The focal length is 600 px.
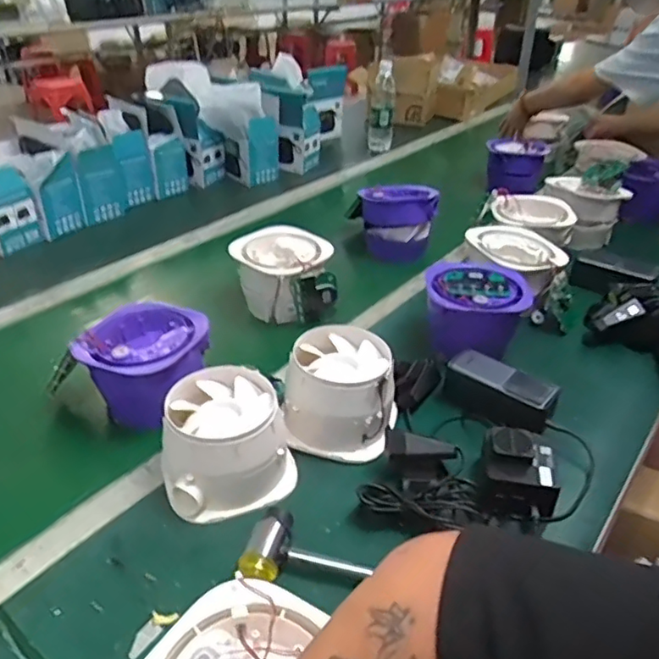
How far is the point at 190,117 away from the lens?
4.248 ft

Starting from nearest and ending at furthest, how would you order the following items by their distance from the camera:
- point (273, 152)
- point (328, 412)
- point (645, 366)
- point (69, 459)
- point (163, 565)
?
point (163, 565) < point (328, 412) < point (69, 459) < point (645, 366) < point (273, 152)

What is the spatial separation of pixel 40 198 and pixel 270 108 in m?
0.542

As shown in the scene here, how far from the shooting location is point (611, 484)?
67.6cm

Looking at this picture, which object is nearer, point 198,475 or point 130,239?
point 198,475

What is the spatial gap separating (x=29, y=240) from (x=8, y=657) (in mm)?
788

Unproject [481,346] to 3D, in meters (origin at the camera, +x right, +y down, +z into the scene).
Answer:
(0.206, 0.024, 0.817)

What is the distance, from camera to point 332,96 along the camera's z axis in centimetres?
171.7

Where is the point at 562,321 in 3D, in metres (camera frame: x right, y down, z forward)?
(0.344, -0.012, 0.893)

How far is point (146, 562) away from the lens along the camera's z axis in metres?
0.566

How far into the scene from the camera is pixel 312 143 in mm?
1467

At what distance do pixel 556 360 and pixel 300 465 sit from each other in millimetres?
426

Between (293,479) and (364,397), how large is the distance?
0.116m

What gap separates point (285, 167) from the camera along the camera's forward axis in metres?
1.483

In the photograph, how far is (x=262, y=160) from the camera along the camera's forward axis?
1365 mm

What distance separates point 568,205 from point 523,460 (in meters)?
0.642

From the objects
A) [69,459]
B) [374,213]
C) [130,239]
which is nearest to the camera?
[69,459]

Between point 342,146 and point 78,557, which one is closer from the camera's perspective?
point 78,557

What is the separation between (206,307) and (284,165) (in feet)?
1.439

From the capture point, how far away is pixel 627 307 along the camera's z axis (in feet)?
2.807

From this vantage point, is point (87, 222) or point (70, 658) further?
point (87, 222)

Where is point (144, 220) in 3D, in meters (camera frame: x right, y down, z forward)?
(-0.388, -0.228, 1.263)

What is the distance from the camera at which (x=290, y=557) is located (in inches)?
21.66
